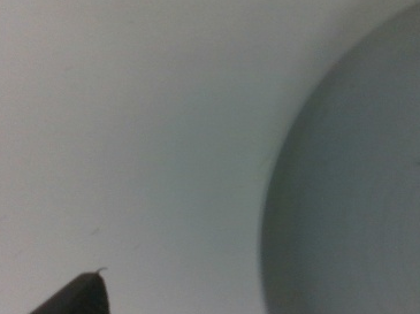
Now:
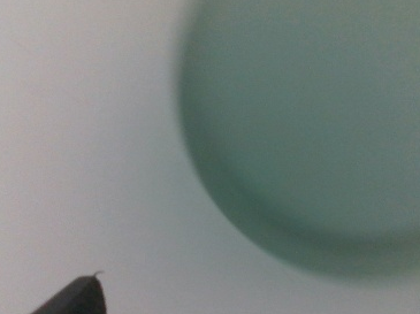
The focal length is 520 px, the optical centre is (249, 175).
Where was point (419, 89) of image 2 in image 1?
out of view
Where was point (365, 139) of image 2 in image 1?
out of view
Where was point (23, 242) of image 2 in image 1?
out of view
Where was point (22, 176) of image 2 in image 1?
out of view
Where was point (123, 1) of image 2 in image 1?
out of view
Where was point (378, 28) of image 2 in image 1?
out of view
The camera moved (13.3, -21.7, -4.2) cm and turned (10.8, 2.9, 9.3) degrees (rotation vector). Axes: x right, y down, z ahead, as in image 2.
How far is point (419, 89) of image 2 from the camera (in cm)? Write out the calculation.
In image 1: out of view, so can't triangulate
Depth by eye ≈ 29.4 cm
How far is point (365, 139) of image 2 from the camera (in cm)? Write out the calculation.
In image 1: out of view, so can't triangulate
Depth by eye ≈ 28.6 cm
